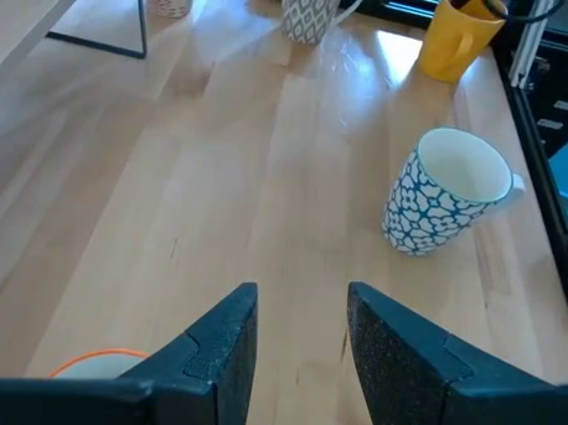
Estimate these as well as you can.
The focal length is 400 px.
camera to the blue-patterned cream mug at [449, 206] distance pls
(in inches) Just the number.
12.8
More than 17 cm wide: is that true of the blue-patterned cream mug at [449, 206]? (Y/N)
N.
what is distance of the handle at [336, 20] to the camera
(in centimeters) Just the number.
58.3
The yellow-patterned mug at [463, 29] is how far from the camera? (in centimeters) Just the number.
51.4
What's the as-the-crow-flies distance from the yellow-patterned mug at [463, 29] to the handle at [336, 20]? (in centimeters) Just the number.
17.3
